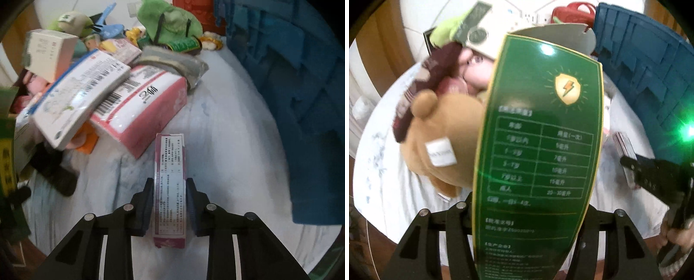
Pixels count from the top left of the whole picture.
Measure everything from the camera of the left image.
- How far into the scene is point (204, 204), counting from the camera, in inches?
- It's 3.0 in away.
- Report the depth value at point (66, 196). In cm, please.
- That's 9.9 cm.
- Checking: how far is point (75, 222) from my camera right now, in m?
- 0.087 m, roughly.
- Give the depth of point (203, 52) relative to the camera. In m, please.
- Roughly 0.196 m.
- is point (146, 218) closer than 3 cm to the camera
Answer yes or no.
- no
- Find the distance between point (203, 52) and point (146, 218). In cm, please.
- ~26.4 cm
